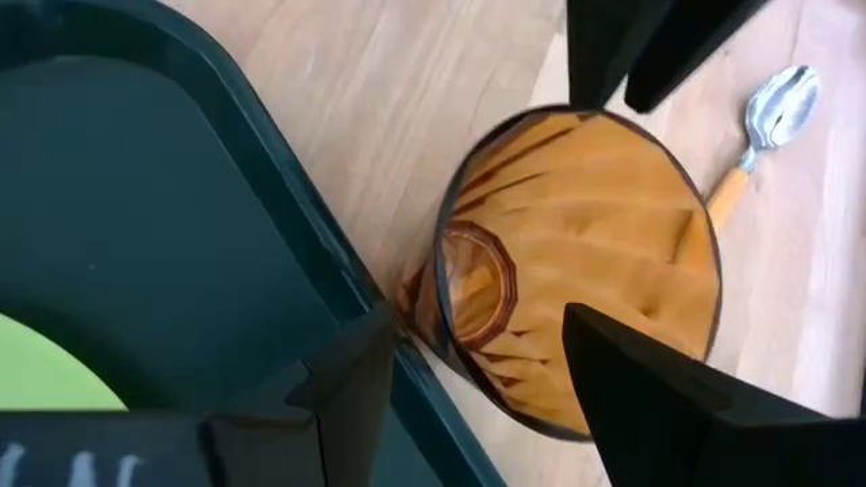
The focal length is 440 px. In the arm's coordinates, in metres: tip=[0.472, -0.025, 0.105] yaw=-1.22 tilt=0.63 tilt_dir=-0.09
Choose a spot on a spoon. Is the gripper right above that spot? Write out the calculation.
Spoon: pixel (782, 100)
Where the gripper would land: (394, 325)
Offset right in the picture ~ 0.250 m
Offset up in the picture ~ 0.148 m
Picture right, in the arm's axes = (cos(yaw), sin(yaw)) = (cos(-1.22), sin(-1.22)) = (0.344, -0.939)
Picture up, in the arm's axes = (-sin(yaw), cos(yaw)) = (0.939, 0.344)
Move = offset right * picture right + offset up * picture up = 0.250 * (0.344, -0.939) + 0.148 * (0.939, 0.344) = (0.225, -0.184) m
Target = tip + move = (0.472, -0.025) + (0.225, -0.184) = (0.697, -0.209) m
Distance to move = sqrt(0.225**2 + (-0.184)**2) = 0.291 m
Lined up (within 0.02 m)? 0.291 >= 0.02, so no
